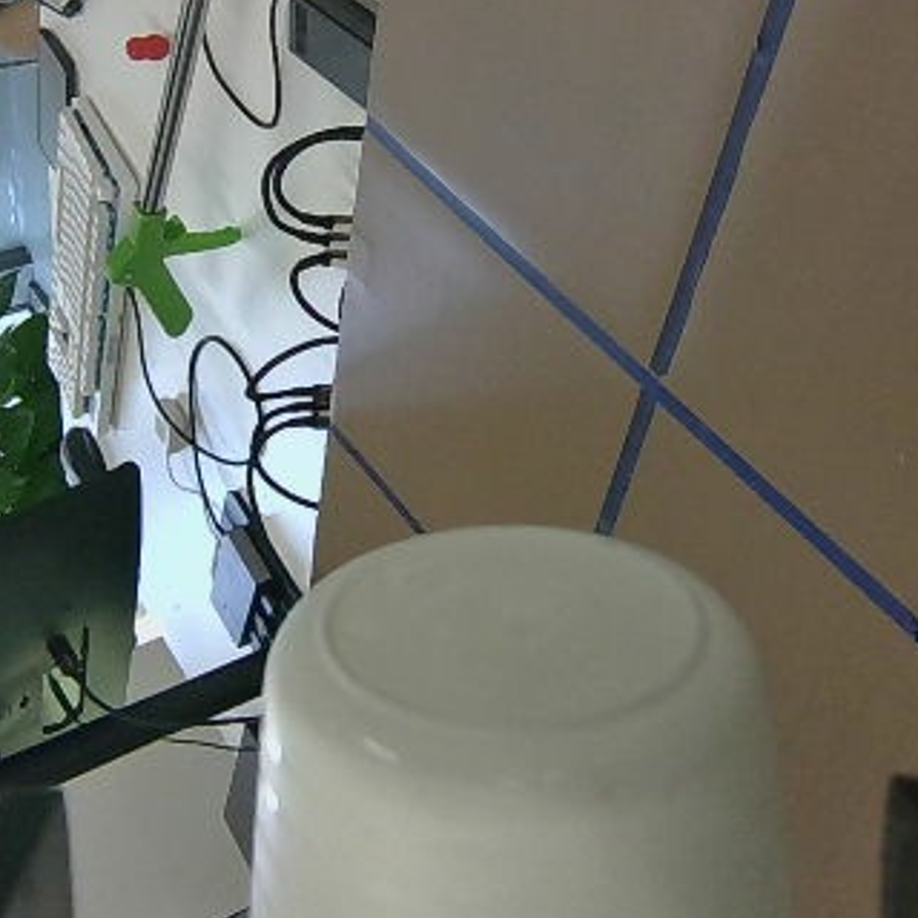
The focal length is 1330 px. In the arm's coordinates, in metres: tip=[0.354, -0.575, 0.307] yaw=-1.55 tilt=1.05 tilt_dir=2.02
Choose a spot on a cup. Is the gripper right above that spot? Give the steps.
Cup: pixel (497, 764)
Where the gripper would land: (468, 812)
Error right in the picture: about 0.015 m
Error up in the picture: about 0.025 m
Picture right, in the arm's axes = (cos(yaw), sin(yaw)) = (cos(-1.55), sin(-1.55)) = (0.021, -1.000)
Picture up, in the arm's axes = (-sin(yaw), cos(yaw)) = (1.000, 0.021)
Move = error right * picture right + error up * picture up = 0.015 * (0.021, -1.000) + 0.025 * (1.000, 0.021) = (0.025, -0.014) m
Target = tip + move = (0.354, -0.575) + (0.025, -0.014) = (0.379, -0.589) m
Length of the move = sqrt(0.025^2 + (-0.014)^2) = 0.029 m
Lined up (within 0.02 m)? 0.029 >= 0.02, so no
